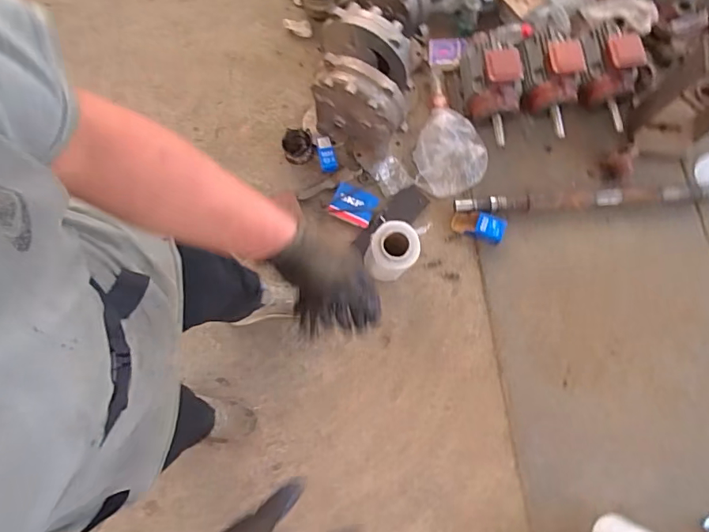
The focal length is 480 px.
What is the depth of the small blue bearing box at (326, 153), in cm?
161.0
